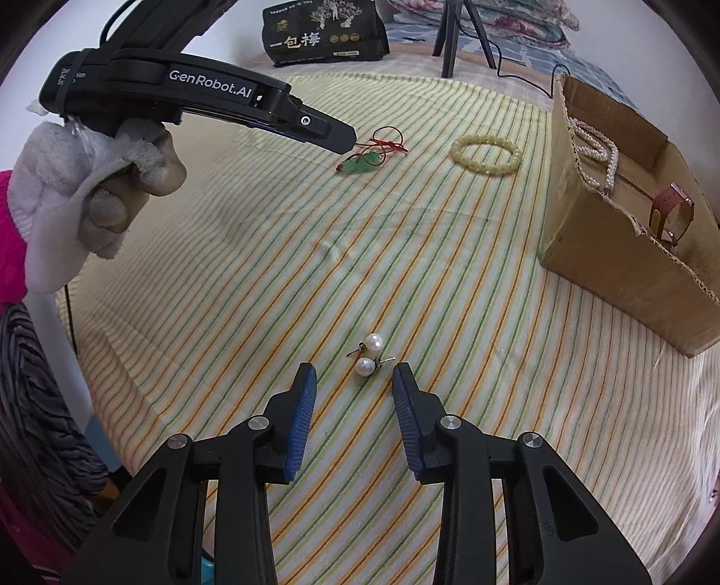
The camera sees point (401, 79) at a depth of 0.27 m.
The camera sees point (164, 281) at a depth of 0.17 m.
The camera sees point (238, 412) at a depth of 0.12 m.
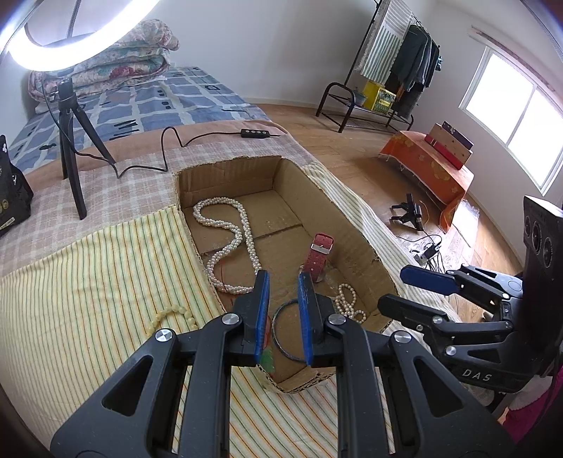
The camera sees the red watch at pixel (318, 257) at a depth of 0.22 m.
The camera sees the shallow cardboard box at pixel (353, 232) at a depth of 0.25 m.
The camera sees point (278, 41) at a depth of 1.24 m.
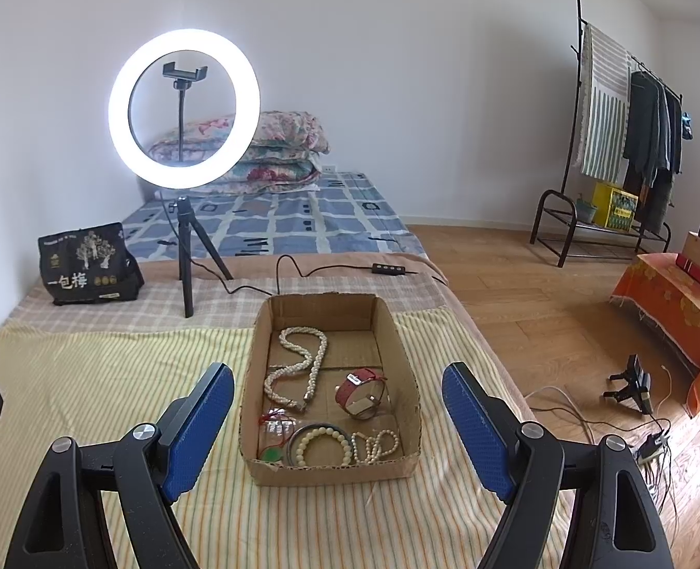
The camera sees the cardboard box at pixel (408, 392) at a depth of 0.33 m.
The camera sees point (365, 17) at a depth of 1.24 m.
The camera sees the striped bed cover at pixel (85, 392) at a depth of 0.31 m.
